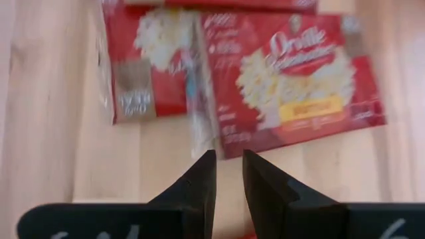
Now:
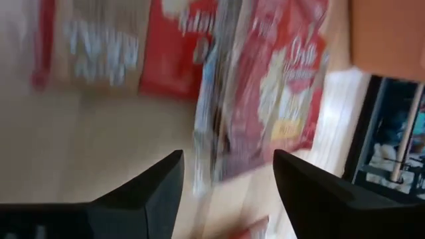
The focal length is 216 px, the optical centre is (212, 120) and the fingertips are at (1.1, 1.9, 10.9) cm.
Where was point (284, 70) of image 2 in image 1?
[268, 64]
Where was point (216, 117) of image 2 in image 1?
[207, 116]
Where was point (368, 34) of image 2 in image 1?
out of view
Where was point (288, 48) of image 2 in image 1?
[265, 47]
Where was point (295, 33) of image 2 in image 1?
[270, 33]
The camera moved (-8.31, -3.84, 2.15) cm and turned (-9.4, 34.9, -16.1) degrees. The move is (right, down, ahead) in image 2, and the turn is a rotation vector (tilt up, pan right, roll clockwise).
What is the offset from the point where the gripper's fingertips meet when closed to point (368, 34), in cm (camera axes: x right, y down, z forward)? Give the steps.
In image 1: out of view, so can't triangulate
Depth: about 25.9 cm
Right of the camera: about 19.0 cm
Down from the camera: about -10.5 cm
From the fingertips = (right, down, depth) - fingertips = (19.0, -10.5, 25.9) - (1.1, 1.9, 10.9) = (17.9, -12.4, 15.0) cm
Would closing now pinch that exact spot? no
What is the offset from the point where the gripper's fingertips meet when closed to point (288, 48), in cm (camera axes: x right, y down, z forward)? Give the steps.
In image 1: (265, 47)
Lens distortion: small
Without the rotation = (265, 47) rotated by (9.4, -34.9, 16.1) degrees = (155, 3)
Parallax in x = 155 - 288 = -133 px
Pixels from centre = 155 - 212 = -57 px
Depth = (focal length * move right - pixels from centre * move ahead) / parallax = (216 * (-8.31) - (-57) * 2.15) / (-133) = (-1794.96 - (-122.55)) / (-133) = -1672.41 / (-133) = 12.6 cm
Right of the camera = (x - centre x) * depth / focal length = (288 - 212) * 12.6 / 216 = 4.4 cm
Down from the camera = (y - centre y) * depth / focal length = (48 - 120) * 12.6 / 216 = -4.2 cm
From the fingertips = (right, down, depth) - fingertips = (4.4, -4.2, 12.6) - (1.1, 1.9, 10.9) = (3.3, -6.1, 1.7) cm
Would closing now pinch that exact spot? no
